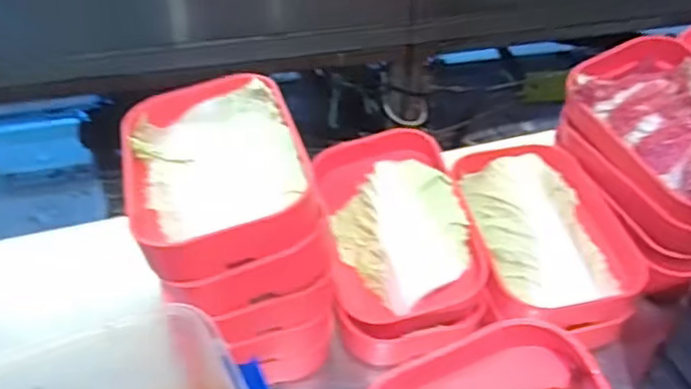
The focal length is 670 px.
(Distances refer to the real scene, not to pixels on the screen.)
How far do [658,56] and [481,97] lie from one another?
42.93 inches

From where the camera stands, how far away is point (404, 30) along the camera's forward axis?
129.2 centimetres

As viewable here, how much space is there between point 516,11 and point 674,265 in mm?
1571

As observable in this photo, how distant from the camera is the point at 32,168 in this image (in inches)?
70.54

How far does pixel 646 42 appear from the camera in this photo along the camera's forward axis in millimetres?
634

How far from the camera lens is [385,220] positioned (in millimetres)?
574

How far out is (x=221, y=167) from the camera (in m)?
0.48

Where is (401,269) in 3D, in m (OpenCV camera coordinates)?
(0.046, 0.061, 0.549)

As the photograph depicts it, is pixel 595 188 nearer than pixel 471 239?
No

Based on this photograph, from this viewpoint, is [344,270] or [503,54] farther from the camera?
[503,54]

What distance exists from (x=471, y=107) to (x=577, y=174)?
3.680ft

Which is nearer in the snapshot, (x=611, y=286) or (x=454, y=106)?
(x=611, y=286)

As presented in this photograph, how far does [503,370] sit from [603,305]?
0.722ft

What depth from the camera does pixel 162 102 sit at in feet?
1.79

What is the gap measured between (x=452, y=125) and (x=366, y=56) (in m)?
0.49

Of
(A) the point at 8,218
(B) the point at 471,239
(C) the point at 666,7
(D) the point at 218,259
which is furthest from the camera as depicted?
(C) the point at 666,7

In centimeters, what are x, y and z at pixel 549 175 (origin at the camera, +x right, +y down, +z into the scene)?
(18.9, -1.7, 62.2)

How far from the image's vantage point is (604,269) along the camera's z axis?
566 mm

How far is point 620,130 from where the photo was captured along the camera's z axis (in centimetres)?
57.6

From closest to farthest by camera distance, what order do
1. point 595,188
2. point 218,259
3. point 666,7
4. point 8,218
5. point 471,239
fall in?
point 218,259 → point 471,239 → point 595,188 → point 8,218 → point 666,7

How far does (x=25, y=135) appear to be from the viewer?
185.1cm

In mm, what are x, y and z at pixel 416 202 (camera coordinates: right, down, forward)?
(61, 7, 575)

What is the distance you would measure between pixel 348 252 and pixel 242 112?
0.502 ft
